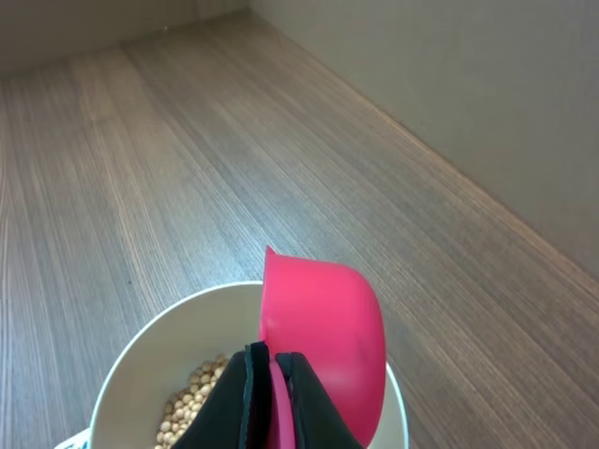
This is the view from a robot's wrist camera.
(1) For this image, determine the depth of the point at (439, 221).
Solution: 435mm, roughly.
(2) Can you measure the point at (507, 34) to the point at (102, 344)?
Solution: Roughly 453mm.
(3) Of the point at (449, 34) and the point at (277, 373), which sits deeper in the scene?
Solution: My answer is the point at (449, 34).
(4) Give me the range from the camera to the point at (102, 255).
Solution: Roughly 416mm.
